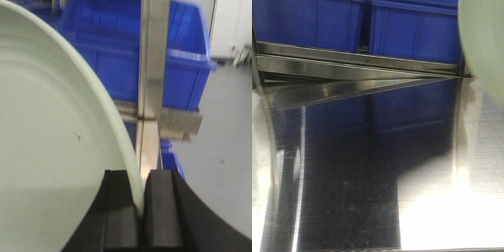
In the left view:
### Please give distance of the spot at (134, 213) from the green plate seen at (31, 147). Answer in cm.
about 9.3 cm

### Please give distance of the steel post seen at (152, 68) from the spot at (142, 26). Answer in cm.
about 10.1 cm

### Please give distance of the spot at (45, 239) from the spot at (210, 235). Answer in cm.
about 11.2 cm

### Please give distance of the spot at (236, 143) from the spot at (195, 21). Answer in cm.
about 140.2 cm

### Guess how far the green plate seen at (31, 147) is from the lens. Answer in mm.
about 156 mm

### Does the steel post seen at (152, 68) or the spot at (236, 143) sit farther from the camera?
the spot at (236, 143)

